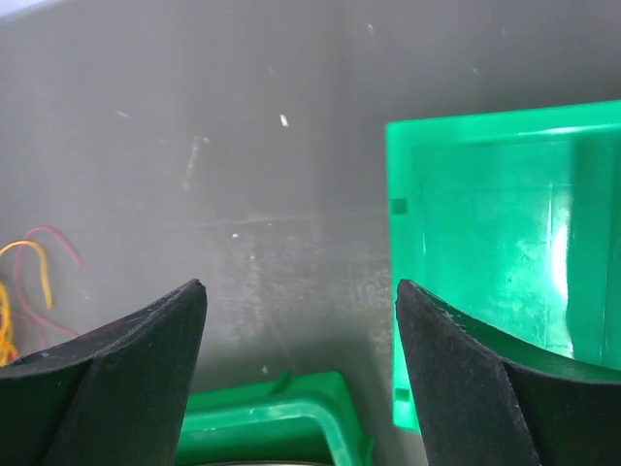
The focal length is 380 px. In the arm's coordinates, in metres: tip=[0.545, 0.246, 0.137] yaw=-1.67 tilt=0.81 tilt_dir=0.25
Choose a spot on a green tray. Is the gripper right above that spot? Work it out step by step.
Green tray: at (506, 199)
Spot straight below the gripper: (359, 247)
Gap right in the image: about 0.085 m
Gap up in the image: about 0.033 m
Image right, in the arm's axes = (cos(yaw), sin(yaw)) = (cos(-1.67), sin(-1.67)) = (-0.099, -0.995)
Image up, in the arm's axes = (-sin(yaw), cos(yaw)) = (0.995, -0.099)
Move = gap right * image right + gap up * image up = 0.085 * (-0.099, -0.995) + 0.033 * (0.995, -0.099) = (0.024, -0.088) m
Goal = tip + move = (0.545, 0.246) + (0.024, -0.088) = (0.569, 0.158) m
Distance to move = sqrt(0.024^2 + (-0.088)^2) = 0.091 m
Lined up (within 0.02 m)? 0.091 >= 0.02, so no
